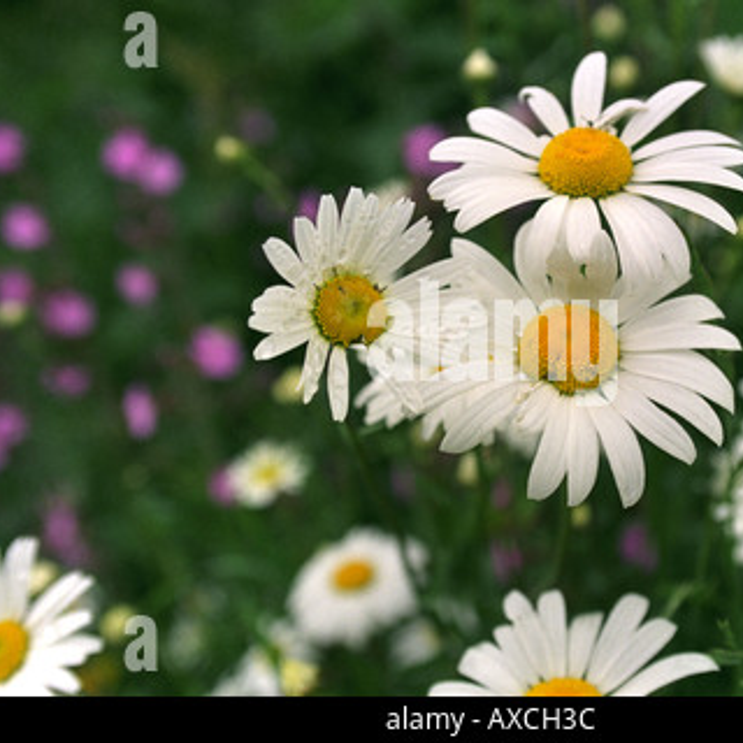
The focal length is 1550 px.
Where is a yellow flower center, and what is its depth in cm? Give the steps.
Location: (570, 349)
Edges: (521, 344), (618, 351)
Apparent size = √((618 - 521)² + (351 - 344)²) = 97 px
Real size ≈ 1.5 cm
Distance = focal length · real size / apparent size = 1550 · 1.5 / 97 = 24.0 cm
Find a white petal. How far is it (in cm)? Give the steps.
Location: (658, 110)
Edges: (623, 140), (700, 82)
Apparent size = √((700 - 623)² + (140 - 82)²) = 96 px
Real size ≈ 1.5 cm
Distance = focal length · real size / apparent size = 1550 · 1.5 / 96 = 24.2 cm
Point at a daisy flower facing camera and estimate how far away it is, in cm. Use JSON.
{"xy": [593, 170], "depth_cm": 23.7}
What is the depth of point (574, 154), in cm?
23.8
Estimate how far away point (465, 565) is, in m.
0.353
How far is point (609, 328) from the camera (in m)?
0.242
